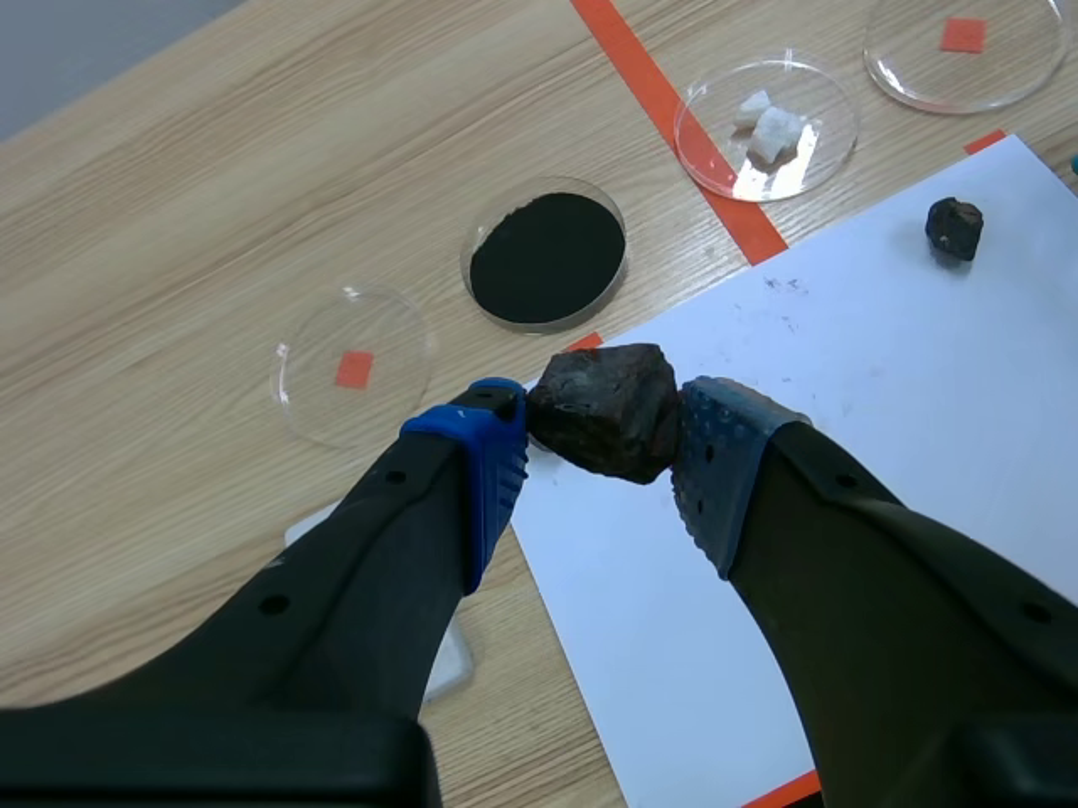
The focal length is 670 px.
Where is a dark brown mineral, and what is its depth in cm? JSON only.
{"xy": [603, 403], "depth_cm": 13.5}
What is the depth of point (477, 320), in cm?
35.0
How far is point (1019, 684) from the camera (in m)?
0.066
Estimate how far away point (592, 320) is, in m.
0.333
